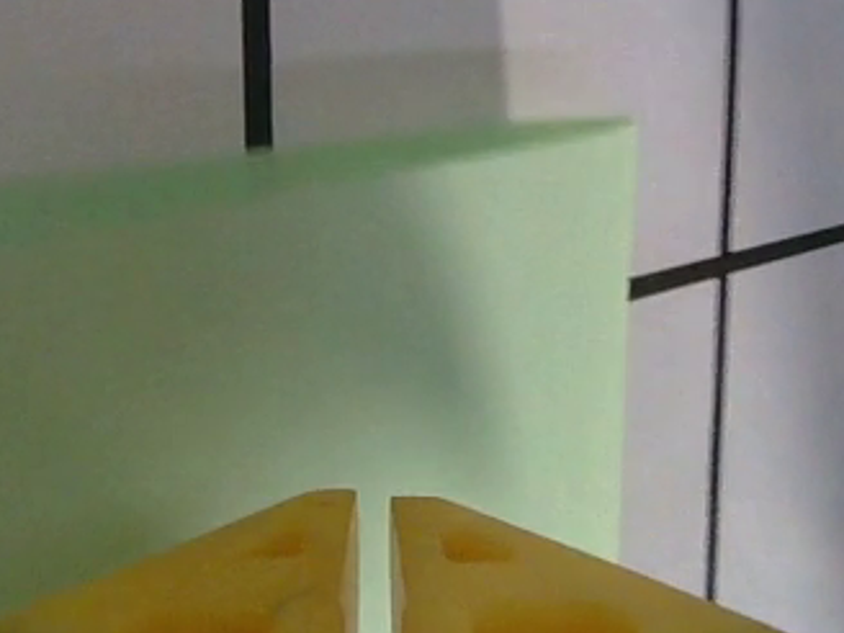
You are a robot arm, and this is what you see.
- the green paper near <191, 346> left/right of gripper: left
